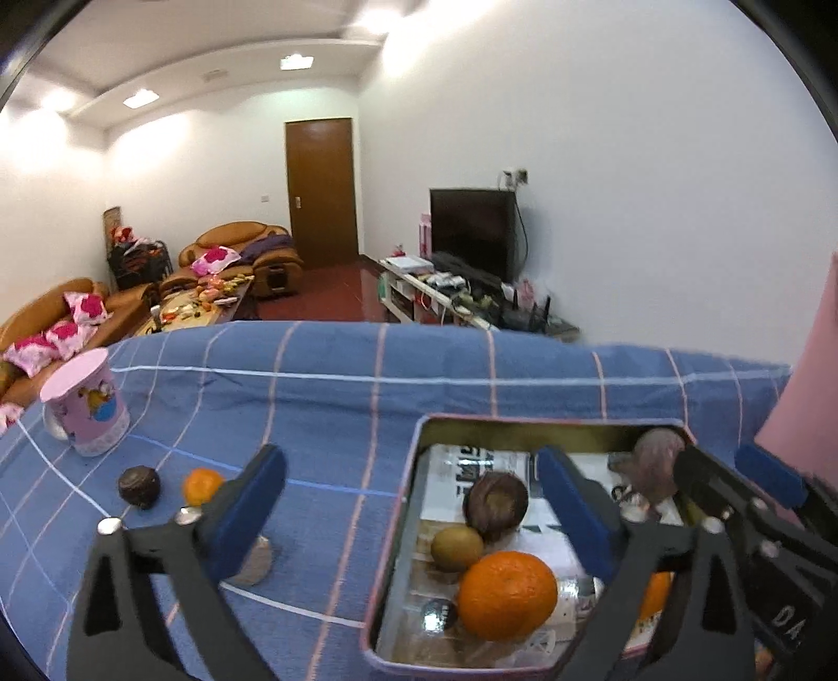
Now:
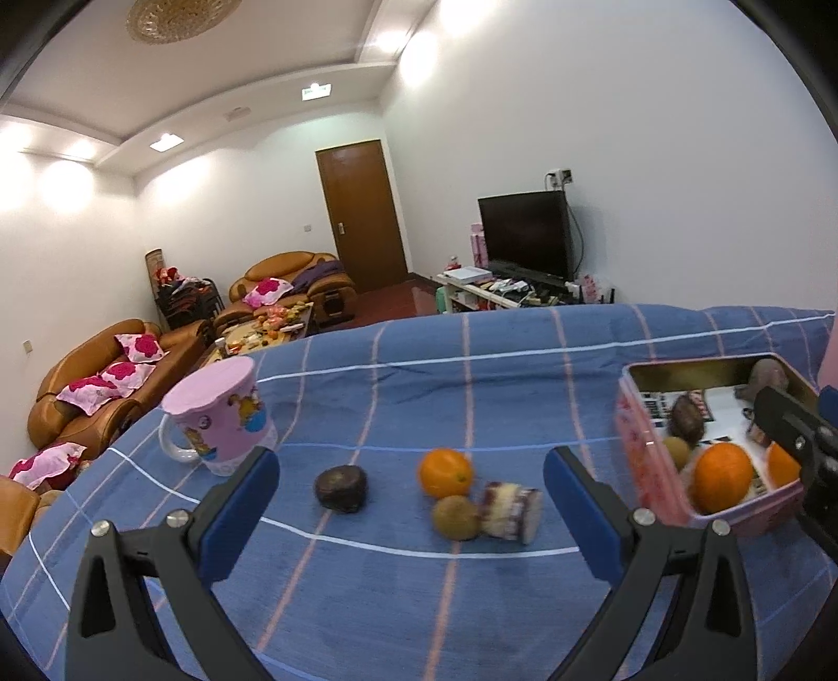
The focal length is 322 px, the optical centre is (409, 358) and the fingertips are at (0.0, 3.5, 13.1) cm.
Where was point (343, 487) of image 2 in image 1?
[132, 486]
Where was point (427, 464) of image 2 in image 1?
[189, 482]
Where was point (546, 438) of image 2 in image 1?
[324, 478]
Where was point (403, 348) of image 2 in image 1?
[228, 355]
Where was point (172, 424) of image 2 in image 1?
[49, 407]
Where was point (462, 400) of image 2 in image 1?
[264, 418]
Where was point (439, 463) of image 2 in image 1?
[197, 484]
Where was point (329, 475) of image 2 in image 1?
[128, 474]
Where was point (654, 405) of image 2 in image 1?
[475, 465]
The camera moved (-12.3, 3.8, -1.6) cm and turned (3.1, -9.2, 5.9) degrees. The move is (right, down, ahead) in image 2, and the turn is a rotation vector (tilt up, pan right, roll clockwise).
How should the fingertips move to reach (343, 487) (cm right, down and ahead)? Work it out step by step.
Same point in image 1: (132, 486)
Lens distortion: too large to triangulate
Estimated depth: about 19.5 cm
Right of the camera: about -4.3 cm
Down from the camera: about 8.4 cm
Offset = (right, down, depth) - fingertips = (-4.3, 8.4, 19.5) - (0.0, 3.5, 13.1) = (-4.3, 4.9, 6.4) cm
Is that point where the fingertips would close? no
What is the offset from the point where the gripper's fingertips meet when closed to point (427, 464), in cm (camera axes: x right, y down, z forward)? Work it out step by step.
Same point in image 1: (189, 482)
Lens distortion: too large to triangulate
Estimated depth: about 19.8 cm
Right of the camera: about 1.2 cm
Down from the camera: about 6.8 cm
Offset = (right, down, depth) - fingertips = (1.2, 6.8, 19.8) - (0.0, 3.5, 13.1) = (1.2, 3.3, 6.7) cm
Is that point where the fingertips would close? no
